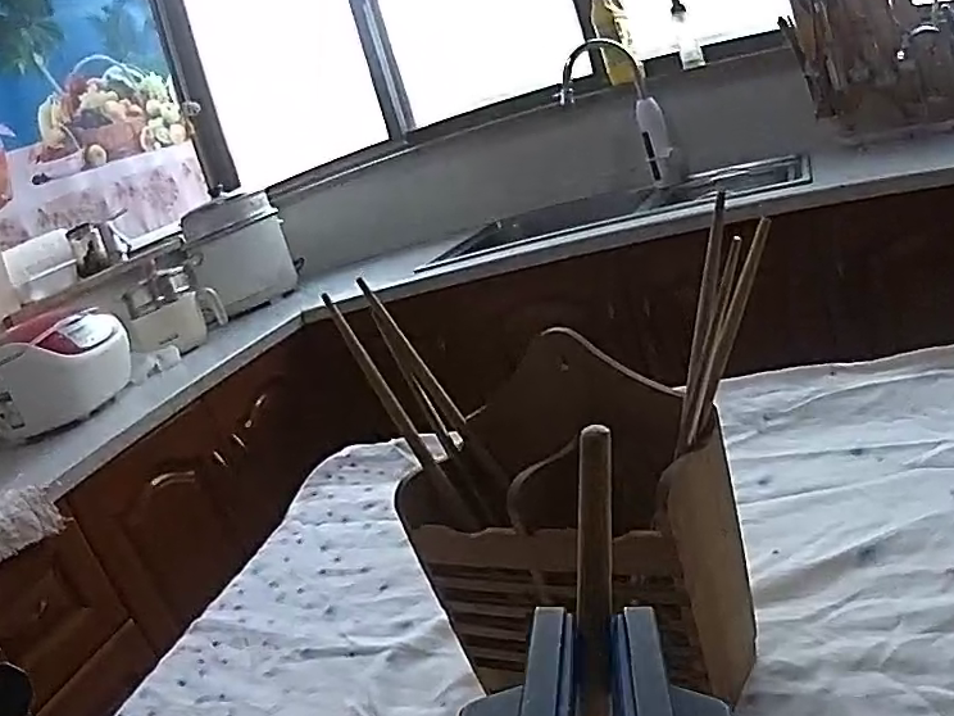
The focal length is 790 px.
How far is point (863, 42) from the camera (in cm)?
142.2
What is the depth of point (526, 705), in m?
0.093
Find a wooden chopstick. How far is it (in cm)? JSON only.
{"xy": [455, 503], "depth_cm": 38.6}
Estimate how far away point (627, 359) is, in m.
1.476
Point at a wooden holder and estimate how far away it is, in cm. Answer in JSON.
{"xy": [677, 549], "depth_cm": 31.2}
